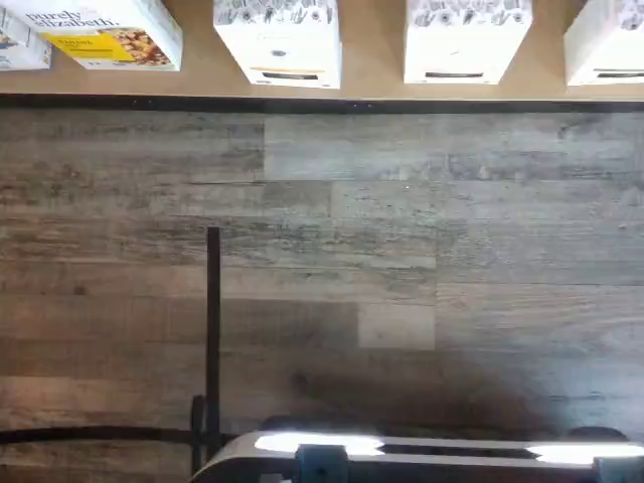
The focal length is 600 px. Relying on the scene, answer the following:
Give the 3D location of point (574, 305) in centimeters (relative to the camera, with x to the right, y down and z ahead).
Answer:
(32.9, 7.1, 82.5)

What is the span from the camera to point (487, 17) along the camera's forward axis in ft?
1.99

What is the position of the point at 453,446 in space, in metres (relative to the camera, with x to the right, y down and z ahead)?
(0.117, 0.185, 0.581)

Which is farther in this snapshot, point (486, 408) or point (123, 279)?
point (123, 279)

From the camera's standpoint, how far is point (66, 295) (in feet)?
2.92

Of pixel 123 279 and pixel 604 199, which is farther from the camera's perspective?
pixel 123 279

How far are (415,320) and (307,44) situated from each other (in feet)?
1.29

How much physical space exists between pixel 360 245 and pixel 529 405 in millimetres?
314

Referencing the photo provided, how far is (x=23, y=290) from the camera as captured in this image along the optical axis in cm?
89.8

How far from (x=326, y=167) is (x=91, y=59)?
338 millimetres

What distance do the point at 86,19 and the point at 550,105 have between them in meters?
0.58

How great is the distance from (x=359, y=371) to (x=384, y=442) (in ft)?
0.84

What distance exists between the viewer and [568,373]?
2.689 ft

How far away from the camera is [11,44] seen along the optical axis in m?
0.77

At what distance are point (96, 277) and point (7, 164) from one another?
219mm

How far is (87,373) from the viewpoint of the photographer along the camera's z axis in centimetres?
88.1

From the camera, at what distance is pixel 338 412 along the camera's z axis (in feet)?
2.77

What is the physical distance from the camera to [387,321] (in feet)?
2.77

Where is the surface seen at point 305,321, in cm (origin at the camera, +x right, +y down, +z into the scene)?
(-3.6, 9.8, 85.7)

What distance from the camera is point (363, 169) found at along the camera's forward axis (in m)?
0.86

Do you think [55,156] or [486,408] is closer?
[486,408]
